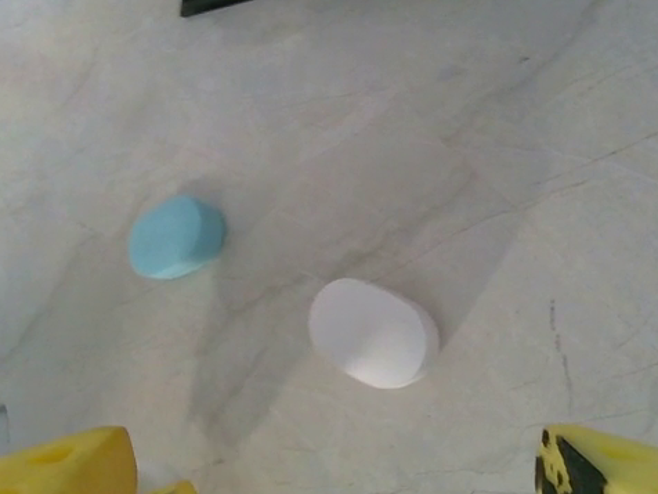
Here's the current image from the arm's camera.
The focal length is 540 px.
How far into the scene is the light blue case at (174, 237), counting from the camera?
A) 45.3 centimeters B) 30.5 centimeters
B
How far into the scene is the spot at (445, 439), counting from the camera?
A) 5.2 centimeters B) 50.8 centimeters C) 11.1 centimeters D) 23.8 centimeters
D
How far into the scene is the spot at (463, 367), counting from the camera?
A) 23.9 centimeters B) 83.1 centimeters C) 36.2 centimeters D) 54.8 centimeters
A
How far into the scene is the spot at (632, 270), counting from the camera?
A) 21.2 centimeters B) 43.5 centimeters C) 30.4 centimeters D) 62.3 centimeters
A
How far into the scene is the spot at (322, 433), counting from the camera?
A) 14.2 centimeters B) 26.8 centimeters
B
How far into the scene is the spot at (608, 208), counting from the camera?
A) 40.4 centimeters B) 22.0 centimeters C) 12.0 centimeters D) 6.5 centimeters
B
